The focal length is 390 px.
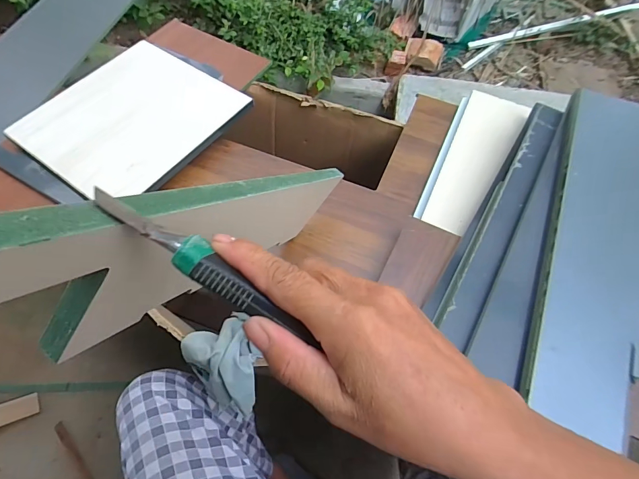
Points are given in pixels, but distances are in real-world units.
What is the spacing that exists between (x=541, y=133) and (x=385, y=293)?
1.750 feet

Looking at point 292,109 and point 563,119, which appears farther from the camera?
point 292,109

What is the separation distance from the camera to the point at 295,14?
4.851ft

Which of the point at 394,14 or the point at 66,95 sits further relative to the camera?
the point at 394,14

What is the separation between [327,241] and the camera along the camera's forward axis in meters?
0.568

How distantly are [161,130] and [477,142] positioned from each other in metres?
0.518

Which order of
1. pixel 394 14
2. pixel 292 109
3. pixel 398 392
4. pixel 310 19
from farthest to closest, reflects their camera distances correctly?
1. pixel 394 14
2. pixel 310 19
3. pixel 292 109
4. pixel 398 392

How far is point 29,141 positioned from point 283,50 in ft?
3.547

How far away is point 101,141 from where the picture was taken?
620 mm

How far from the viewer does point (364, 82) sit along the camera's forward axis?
1.618m

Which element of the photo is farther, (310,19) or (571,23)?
(571,23)

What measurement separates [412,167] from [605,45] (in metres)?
1.824

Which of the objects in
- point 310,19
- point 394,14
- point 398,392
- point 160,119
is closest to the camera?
point 398,392

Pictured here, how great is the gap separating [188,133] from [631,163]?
65.7 centimetres

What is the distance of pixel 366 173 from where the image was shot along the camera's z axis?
31.48 inches

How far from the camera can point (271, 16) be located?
1460 mm

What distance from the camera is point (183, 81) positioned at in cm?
69.5

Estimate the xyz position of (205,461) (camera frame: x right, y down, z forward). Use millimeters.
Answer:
(-154, 298, 510)

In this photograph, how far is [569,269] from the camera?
22.36 inches

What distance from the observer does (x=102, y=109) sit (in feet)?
2.145

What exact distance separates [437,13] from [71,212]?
6.524 feet

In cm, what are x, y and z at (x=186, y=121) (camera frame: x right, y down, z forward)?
(-22.4, -19.8, 64.3)

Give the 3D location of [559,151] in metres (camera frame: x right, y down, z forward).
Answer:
(0.331, -0.122, 0.542)
